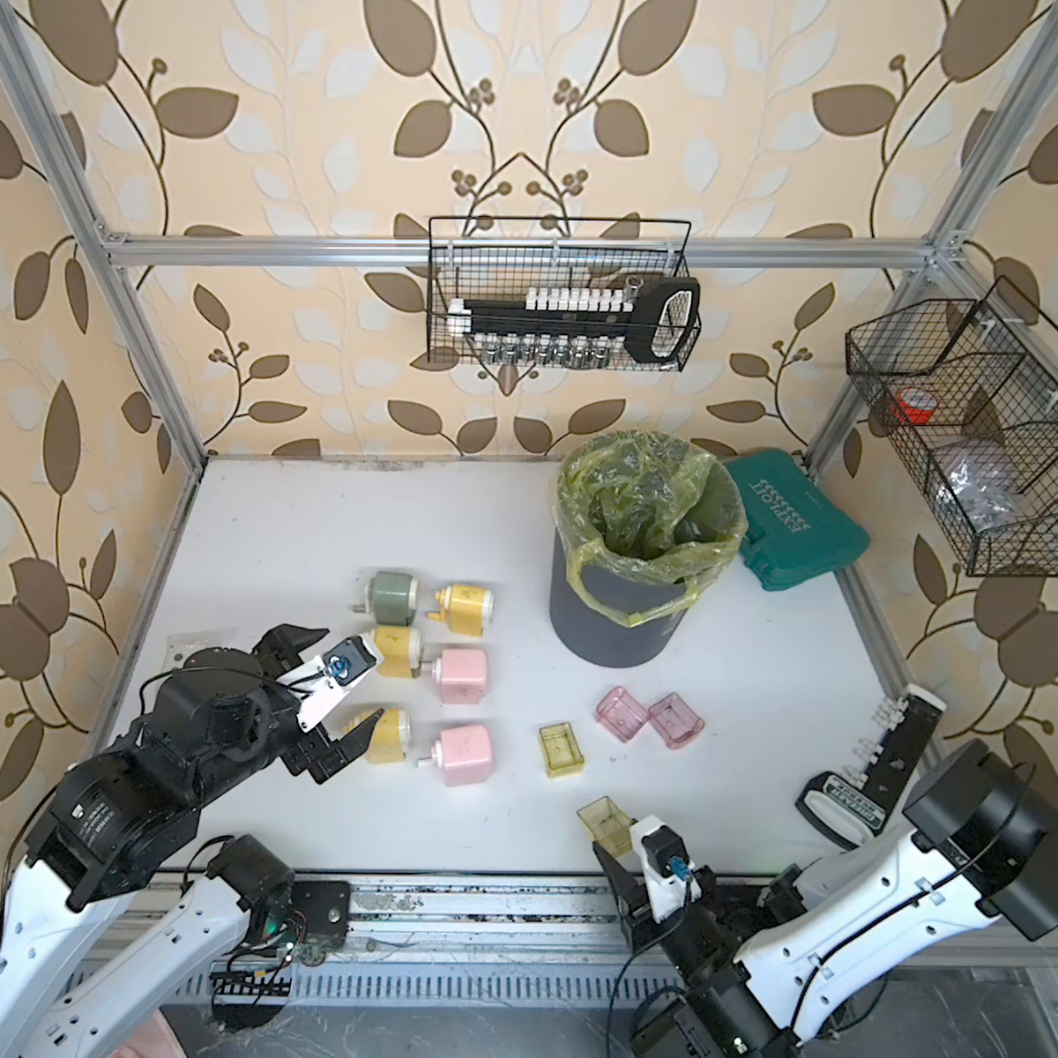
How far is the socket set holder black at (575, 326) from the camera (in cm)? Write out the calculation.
Real size ≈ 11.3 cm
Endpoints: (573, 286), (577, 367)
Size in pixels = sqrt((577 - 573)^2 + (367 - 286)^2) = 81 px
Focal length ≈ 650 px
Depth = focal length * real size / size in pixels = 650 * 11.3 / 81 = 90.7 cm
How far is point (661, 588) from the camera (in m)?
0.763
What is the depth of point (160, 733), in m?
0.459
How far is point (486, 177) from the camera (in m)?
0.869
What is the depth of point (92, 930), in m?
0.420
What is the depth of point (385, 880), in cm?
78.4
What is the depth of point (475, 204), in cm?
89.4
